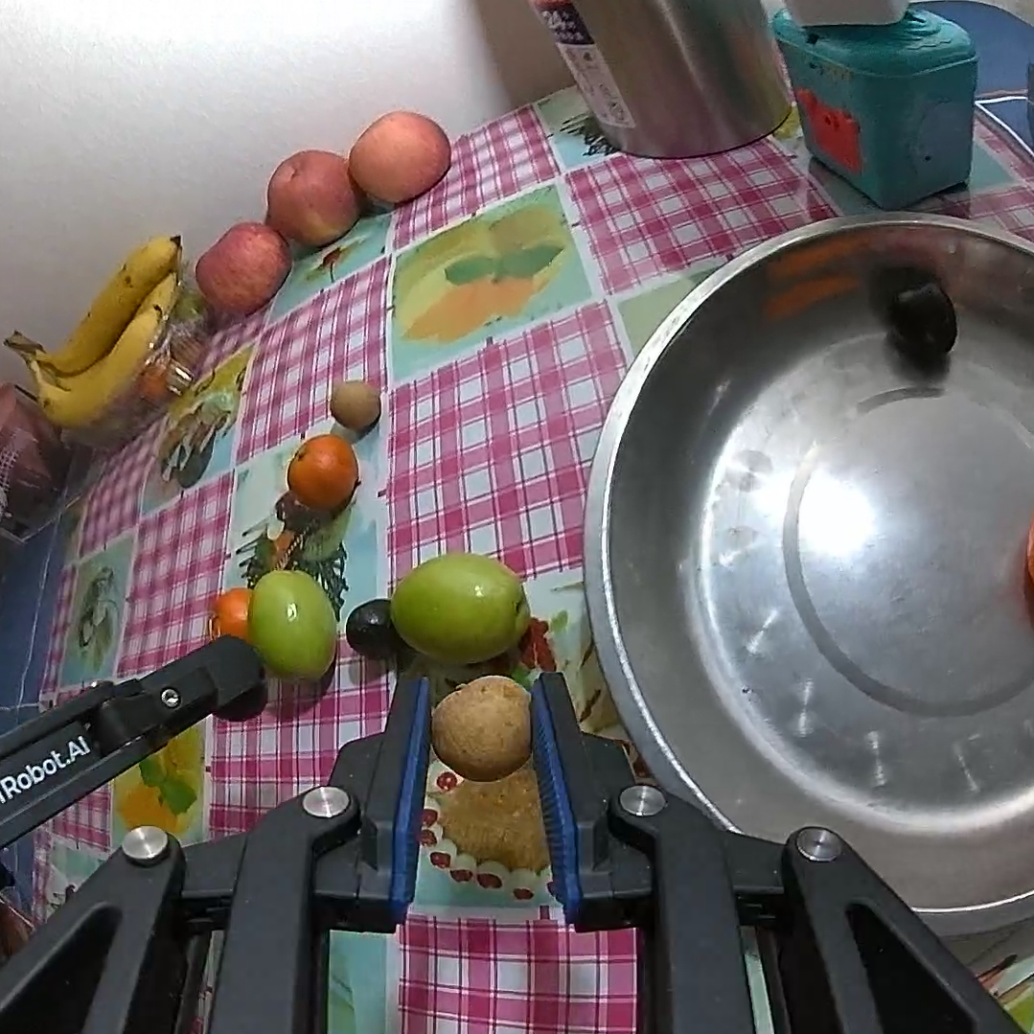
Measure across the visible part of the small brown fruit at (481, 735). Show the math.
Physical span ≈ 2.3 cm
Endpoints: (481, 677), (481, 780)
Span in pixels = 780 - 677 = 103 px
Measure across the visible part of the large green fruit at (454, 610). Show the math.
Physical span ≈ 4.8 cm
Endpoints: (397, 629), (523, 588)
Span in pixels = √((523 - 397)² + (629 - 588)²) = 133 px
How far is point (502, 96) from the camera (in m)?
0.358
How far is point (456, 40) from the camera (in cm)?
31.5
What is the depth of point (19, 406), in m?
0.534
